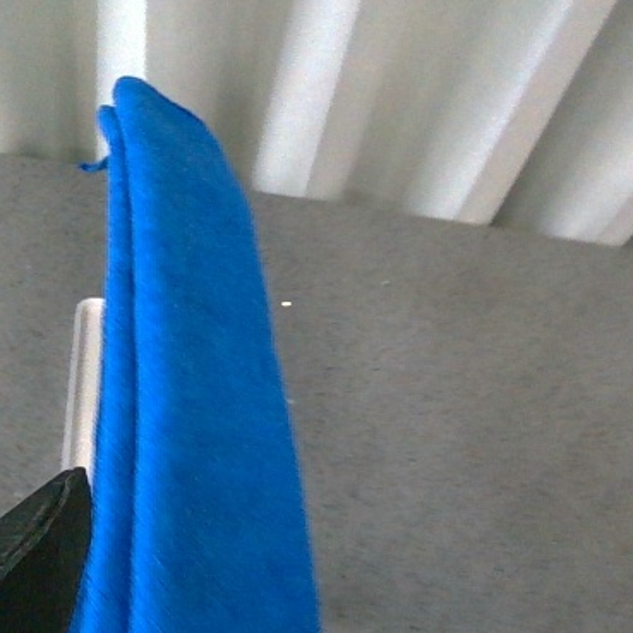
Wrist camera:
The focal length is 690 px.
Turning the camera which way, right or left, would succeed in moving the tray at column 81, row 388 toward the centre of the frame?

left

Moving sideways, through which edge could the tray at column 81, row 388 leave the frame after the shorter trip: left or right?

left

